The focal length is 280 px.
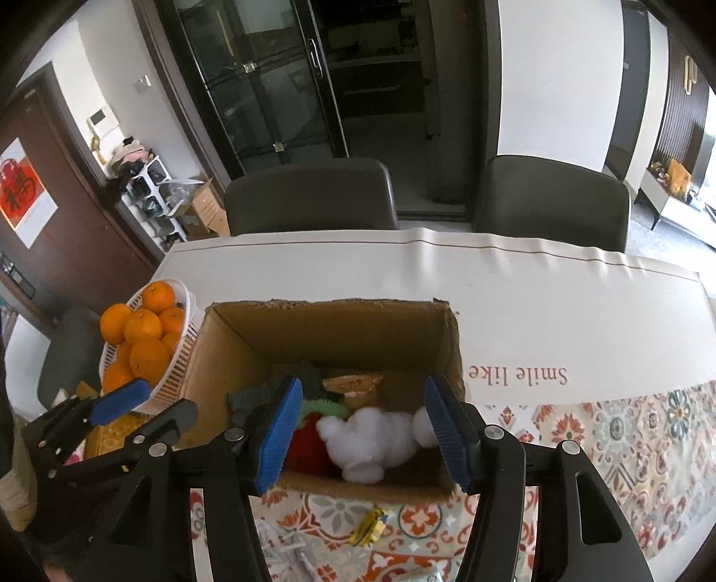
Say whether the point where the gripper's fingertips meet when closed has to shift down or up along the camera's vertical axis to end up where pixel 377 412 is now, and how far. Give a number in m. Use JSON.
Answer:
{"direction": "down", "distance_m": 0.050}

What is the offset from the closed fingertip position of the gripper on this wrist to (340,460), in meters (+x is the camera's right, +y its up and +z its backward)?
(-0.020, -0.092, -0.078)

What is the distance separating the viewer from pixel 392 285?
1.378ft

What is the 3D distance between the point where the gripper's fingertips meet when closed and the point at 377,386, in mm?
164

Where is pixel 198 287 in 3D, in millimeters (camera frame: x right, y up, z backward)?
(-342, 43, -504)

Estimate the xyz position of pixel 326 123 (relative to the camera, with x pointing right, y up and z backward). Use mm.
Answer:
(-175, 904, -1126)

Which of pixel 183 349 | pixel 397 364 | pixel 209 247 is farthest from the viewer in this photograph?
pixel 209 247

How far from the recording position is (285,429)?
0.089m

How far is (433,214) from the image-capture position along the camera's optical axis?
5.046 feet

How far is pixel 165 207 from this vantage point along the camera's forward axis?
1.326 metres

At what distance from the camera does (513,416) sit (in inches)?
11.09

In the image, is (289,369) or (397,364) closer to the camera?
(397,364)

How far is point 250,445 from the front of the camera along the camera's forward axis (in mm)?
70

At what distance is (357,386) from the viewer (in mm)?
285

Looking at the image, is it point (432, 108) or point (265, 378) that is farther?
point (432, 108)

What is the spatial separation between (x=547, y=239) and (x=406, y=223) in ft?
3.782

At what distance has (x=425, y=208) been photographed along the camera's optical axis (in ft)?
5.168

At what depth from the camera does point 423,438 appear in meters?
0.207

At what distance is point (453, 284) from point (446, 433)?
1.151 feet

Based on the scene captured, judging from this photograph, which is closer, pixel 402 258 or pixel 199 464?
pixel 199 464

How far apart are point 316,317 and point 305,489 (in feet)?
0.473

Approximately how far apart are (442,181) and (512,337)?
1.396m

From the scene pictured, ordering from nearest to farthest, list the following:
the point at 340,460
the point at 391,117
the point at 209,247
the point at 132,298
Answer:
the point at 340,460, the point at 132,298, the point at 209,247, the point at 391,117

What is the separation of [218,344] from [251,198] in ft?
1.230

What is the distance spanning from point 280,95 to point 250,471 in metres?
1.487

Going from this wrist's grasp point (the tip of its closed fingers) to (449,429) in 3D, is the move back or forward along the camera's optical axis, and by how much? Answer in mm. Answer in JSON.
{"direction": "back", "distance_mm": 51}

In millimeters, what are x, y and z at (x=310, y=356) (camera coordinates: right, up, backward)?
(-62, -57, -321)
